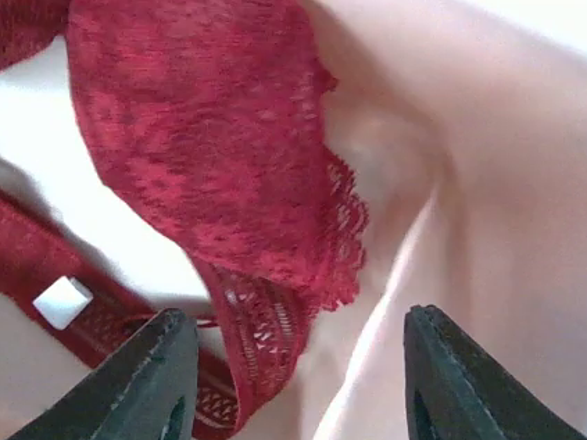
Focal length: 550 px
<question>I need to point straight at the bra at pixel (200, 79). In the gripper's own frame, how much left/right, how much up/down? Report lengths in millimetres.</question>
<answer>24 millimetres to the left, 31 millimetres up</answer>
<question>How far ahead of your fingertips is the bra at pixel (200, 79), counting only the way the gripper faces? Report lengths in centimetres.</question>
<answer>5.0 centimetres</answer>
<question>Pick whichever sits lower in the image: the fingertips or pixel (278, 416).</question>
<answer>pixel (278, 416)</answer>
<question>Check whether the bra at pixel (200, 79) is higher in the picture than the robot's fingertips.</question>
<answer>yes</answer>
